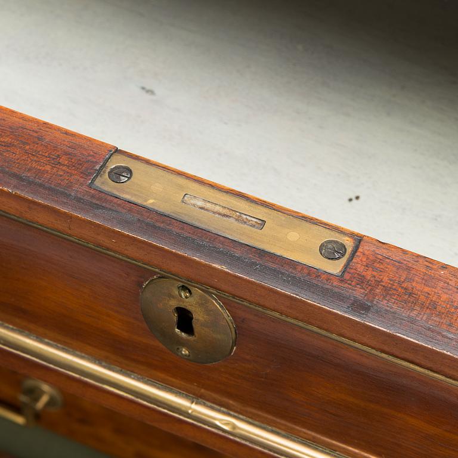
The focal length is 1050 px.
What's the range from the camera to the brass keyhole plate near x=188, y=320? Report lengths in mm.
289
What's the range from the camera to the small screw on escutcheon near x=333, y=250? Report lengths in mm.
261
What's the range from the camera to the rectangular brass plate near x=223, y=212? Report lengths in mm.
266
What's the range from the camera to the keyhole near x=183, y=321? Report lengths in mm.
289
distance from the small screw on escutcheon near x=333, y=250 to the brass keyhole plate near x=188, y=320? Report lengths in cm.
5.1
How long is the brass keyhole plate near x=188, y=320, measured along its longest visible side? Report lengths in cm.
3.0
